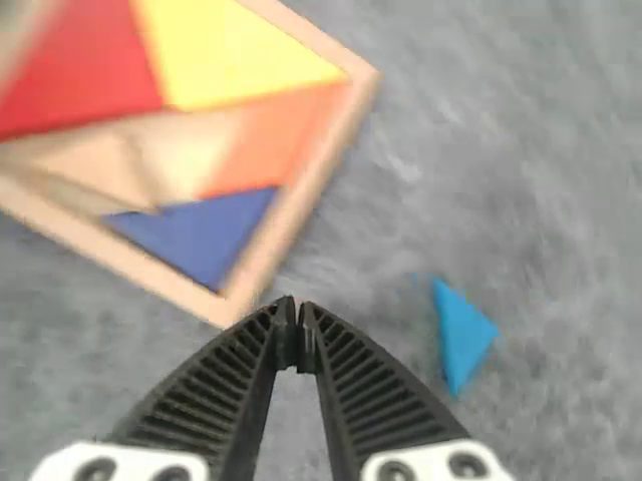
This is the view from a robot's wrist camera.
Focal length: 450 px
Between the spot at pixel 550,421 and the spot at pixel 220,170, the nearer to the camera turns out to be the spot at pixel 220,170.
Ranking the spot at pixel 529,45 and the spot at pixel 193,298 by depth, the farther comes out as the spot at pixel 529,45.
The spot at pixel 331,302 has a depth from the camera of 18.9 cm.
The spot at pixel 590,395 has a depth from the camera of 21.1 cm.
